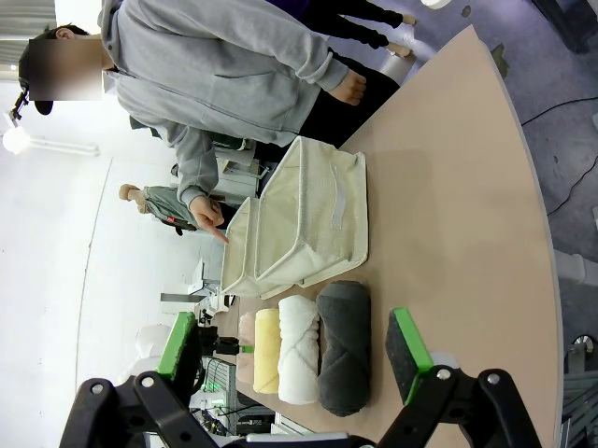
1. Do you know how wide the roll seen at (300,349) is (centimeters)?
~7.2 centimeters
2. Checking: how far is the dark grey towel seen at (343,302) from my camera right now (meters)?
~0.507 meters
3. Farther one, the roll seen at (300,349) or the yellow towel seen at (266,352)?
the yellow towel
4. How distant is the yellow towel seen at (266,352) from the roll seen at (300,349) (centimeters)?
~20.0 centimeters
